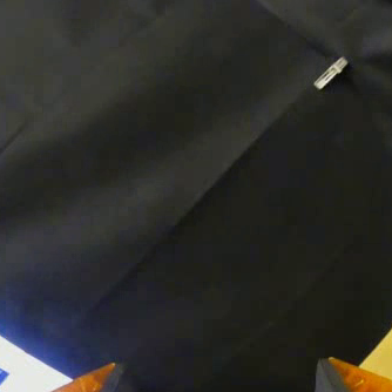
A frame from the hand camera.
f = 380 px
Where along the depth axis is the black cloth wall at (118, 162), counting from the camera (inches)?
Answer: Around 31.9 inches
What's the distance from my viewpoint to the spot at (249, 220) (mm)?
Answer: Around 823 millimetres
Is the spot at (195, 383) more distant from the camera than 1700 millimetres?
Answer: No
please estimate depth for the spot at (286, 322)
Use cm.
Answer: Around 82.3 centimetres
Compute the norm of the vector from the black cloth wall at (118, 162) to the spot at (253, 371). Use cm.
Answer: Around 63.2 centimetres
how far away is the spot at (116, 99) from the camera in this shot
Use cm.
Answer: Around 81.0 centimetres
